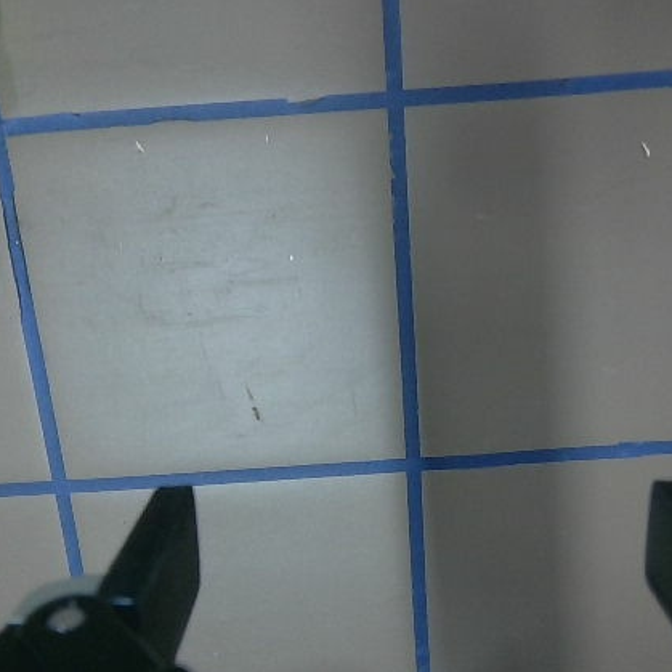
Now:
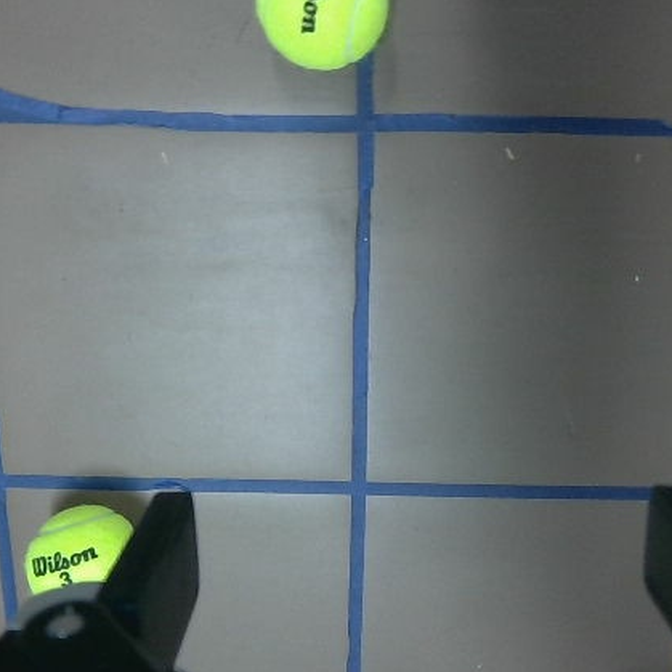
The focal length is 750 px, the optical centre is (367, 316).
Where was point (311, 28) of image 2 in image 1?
out of view
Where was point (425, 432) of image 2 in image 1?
[115, 427]
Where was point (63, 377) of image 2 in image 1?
out of view
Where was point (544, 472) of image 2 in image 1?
[241, 456]
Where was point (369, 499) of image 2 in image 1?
[74, 497]
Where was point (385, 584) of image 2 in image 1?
hidden
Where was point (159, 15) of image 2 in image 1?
out of view
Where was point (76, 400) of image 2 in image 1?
out of view
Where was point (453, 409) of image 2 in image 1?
[137, 402]
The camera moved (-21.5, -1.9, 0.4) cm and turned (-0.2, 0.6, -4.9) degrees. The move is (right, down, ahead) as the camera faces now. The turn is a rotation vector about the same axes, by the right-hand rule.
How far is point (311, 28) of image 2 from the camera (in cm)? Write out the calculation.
In image 1: out of view, so can't triangulate
Depth ≈ 36.8 cm
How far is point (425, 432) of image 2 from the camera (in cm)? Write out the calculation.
In image 1: (115, 427)
Lens distortion: small
With the camera's turn undone = (115, 427) rotated by (0.2, -0.6, 4.9) degrees = (98, 402)
Parallax in x = 98 - 425 = -327 px
Pixels from centre = 98 - 367 = -269 px
Depth = (focal length * move right - pixels from centre * move ahead) / parallax = (750 * (-21.5) - (-269) * 0.4) / (-327) = (-16125 - (-107.6)) / (-327) = -16017.4 / (-327) = 49.0 cm
